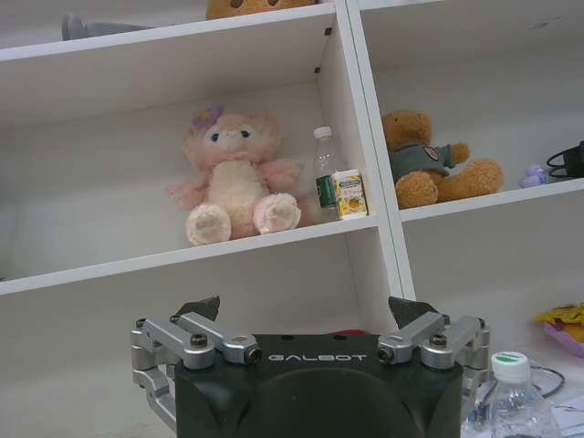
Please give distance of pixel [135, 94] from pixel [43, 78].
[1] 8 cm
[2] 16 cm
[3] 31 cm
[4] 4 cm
[2] 16 cm
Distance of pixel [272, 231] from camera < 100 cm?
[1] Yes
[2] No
[1] Yes
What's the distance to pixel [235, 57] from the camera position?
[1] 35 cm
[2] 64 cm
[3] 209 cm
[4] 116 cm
[2] 64 cm
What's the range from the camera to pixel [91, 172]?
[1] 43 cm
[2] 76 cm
[2] 76 cm
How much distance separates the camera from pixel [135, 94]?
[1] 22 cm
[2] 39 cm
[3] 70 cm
[3] 70 cm
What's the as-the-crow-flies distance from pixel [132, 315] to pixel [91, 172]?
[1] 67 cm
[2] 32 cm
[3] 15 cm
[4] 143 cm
[2] 32 cm
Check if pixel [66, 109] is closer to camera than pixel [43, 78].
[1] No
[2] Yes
[1] No
